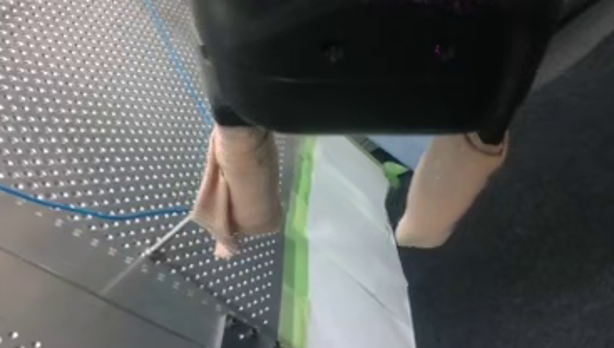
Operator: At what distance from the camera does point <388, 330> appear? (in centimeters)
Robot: Around 85.1 centimeters.
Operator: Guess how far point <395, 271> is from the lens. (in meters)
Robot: Maybe 1.002 meters.
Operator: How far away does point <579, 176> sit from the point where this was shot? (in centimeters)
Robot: I'd say 91.0 centimeters.
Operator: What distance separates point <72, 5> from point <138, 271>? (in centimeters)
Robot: Straight line: 42.2 centimeters.
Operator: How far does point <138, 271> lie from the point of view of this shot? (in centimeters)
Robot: Estimated at 54.8 centimeters.
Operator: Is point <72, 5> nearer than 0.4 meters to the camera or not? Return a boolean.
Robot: False
